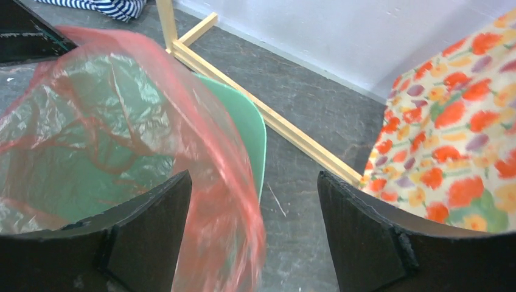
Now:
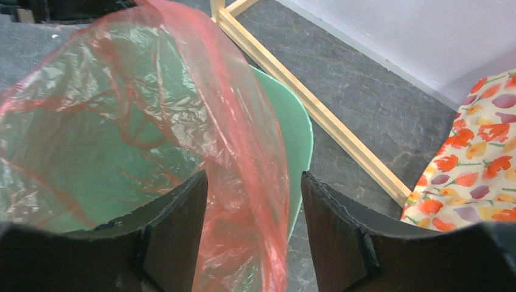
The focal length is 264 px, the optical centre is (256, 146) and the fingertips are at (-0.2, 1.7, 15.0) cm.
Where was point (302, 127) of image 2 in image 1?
[260, 131]
